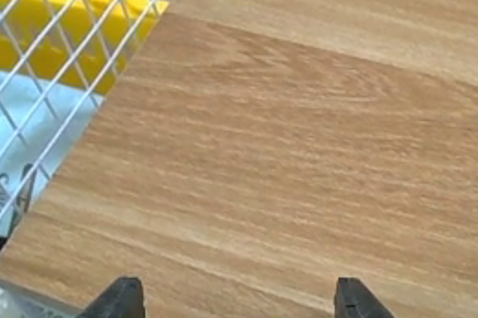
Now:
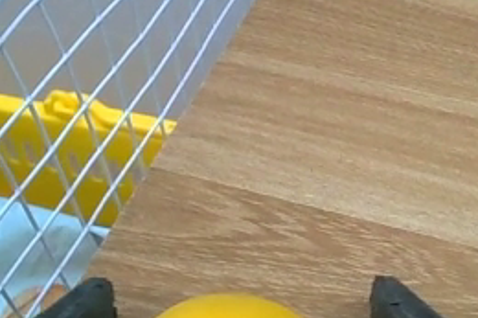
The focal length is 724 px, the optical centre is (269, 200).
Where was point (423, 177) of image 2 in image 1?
[389, 19]
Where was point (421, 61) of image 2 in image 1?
out of view
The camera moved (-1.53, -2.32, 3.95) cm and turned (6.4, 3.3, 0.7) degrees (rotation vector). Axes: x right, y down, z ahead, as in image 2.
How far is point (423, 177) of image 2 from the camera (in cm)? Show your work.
In image 1: (389, 19)
Lens distortion: small
With the camera's turn undone = (389, 19) rotated by (-6.4, -3.3, -0.7) degrees = (343, 103)
Parallax in x = 343 − 423 = -80 px
Pixels from centre = 343 − 269 = 74 px
Depth = (focal length × move right − pixels from centre × move ahead) ÷ parallax = (724 × (-1.53) − 74 × 3.95) ÷ (-80) = (-1107.72 − 292.3) ÷ (-80) = -1400.02 ÷ (-80) = 17.5 cm
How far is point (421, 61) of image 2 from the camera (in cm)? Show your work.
In image 1: out of view, so can't triangulate
Estimated depth ≈ 20.1 cm
